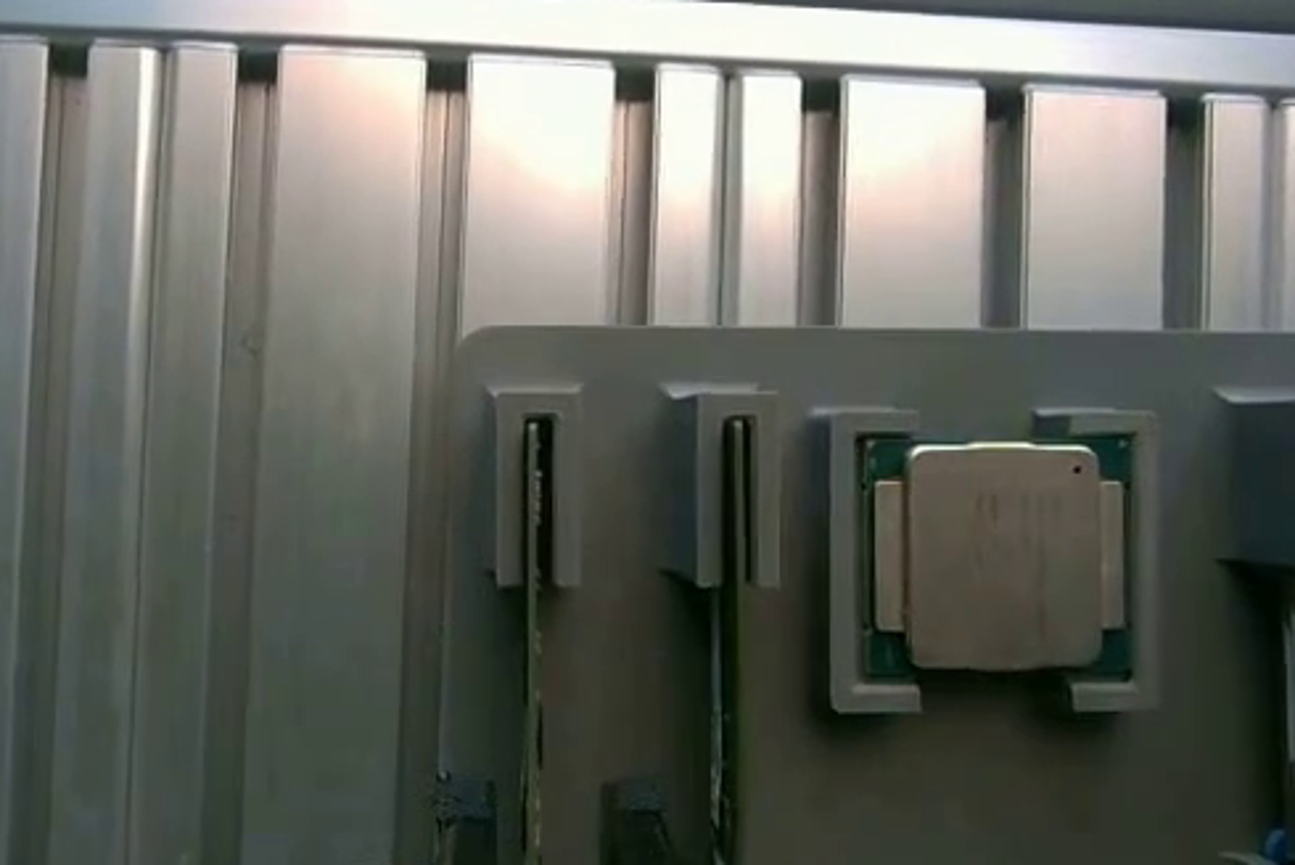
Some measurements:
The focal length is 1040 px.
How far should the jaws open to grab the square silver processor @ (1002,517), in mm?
Probably around 38 mm.
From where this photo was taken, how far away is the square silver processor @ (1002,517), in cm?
Approximately 19.7 cm.
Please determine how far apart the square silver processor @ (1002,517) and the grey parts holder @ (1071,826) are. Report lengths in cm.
It comes to 6.9 cm.
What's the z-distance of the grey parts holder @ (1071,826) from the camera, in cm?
21.0 cm from the camera.
